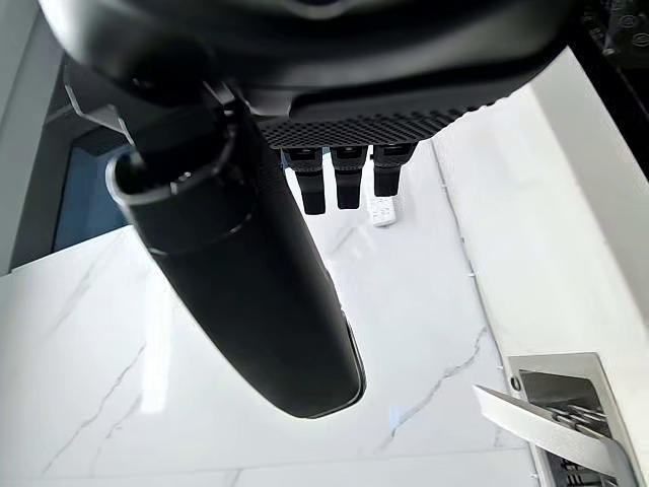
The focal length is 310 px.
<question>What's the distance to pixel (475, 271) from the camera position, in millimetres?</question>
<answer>Roughly 716mm.</answer>
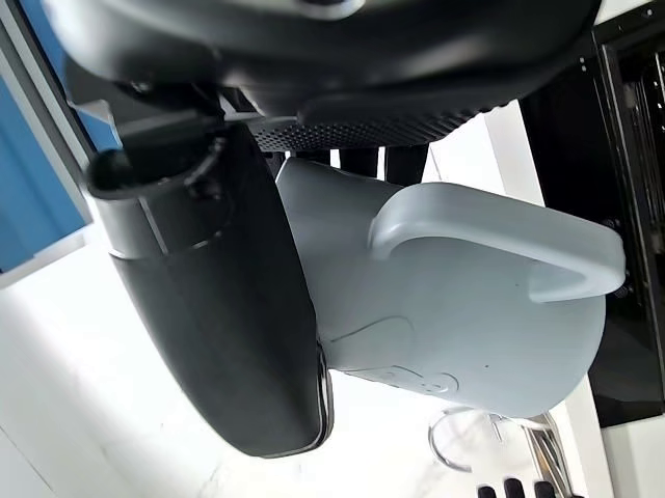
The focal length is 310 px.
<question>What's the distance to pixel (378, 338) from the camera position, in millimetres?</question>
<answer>Roughly 94mm.</answer>
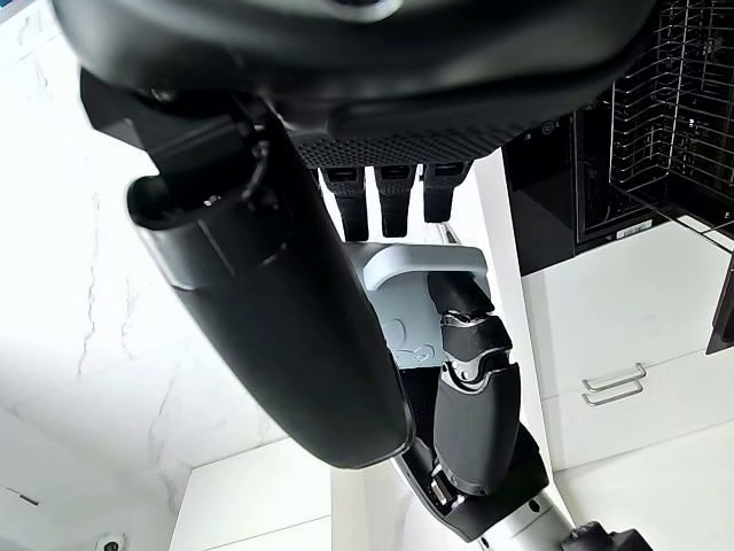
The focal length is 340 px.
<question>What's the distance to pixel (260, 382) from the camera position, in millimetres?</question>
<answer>Roughly 73mm.</answer>
